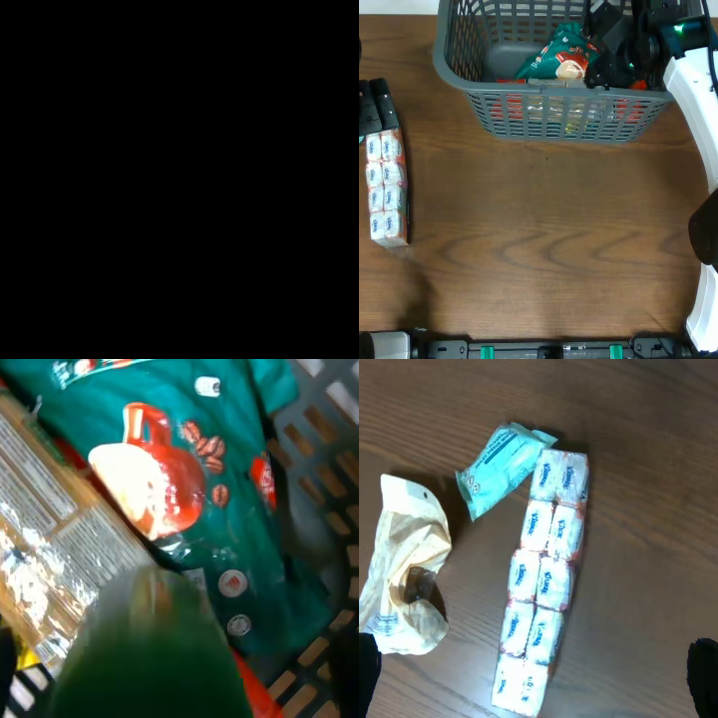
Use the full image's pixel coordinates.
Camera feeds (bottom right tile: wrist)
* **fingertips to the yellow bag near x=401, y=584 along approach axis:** 23.9 cm
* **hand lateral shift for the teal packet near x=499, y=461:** Left 3.8 cm
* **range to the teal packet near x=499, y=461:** 36.8 cm
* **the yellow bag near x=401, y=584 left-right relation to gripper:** Left
